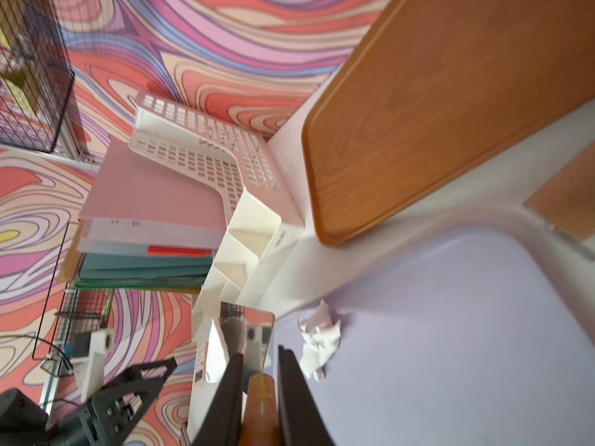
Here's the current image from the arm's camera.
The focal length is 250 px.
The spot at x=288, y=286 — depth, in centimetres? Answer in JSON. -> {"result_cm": 39.2}
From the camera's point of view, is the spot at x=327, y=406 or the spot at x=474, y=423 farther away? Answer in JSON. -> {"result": "spot at x=327, y=406"}
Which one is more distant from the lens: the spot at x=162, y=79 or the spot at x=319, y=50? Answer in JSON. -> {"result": "spot at x=162, y=79"}
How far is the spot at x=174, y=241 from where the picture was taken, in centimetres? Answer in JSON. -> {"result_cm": 43.5}
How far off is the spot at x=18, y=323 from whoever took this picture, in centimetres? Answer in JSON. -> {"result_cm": 55.3}
